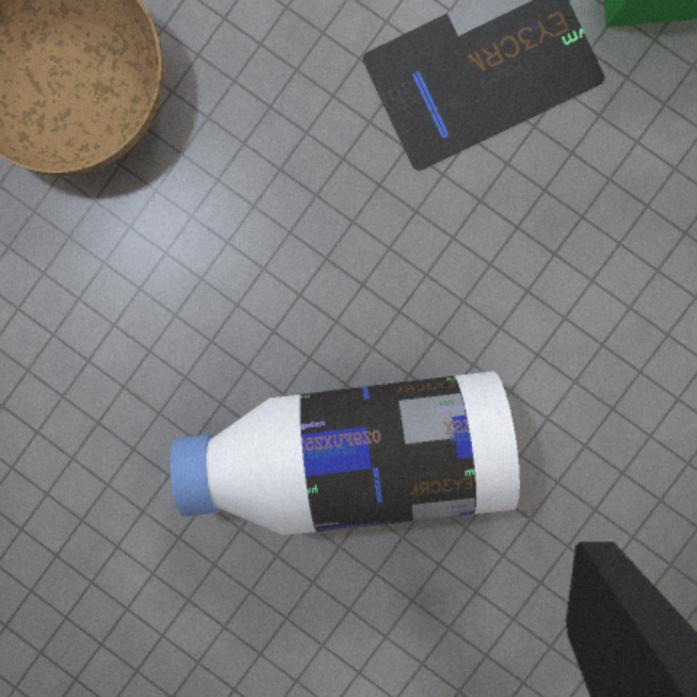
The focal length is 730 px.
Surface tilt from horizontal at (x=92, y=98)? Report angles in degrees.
0
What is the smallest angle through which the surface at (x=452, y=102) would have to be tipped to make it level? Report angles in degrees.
0
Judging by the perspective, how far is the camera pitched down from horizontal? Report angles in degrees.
90
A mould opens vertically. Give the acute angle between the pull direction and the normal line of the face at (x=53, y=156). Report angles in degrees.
39
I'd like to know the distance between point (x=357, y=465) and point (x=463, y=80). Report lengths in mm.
165
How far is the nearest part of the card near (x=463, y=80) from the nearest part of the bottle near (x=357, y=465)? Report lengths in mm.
88
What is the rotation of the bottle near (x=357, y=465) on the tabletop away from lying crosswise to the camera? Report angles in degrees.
7
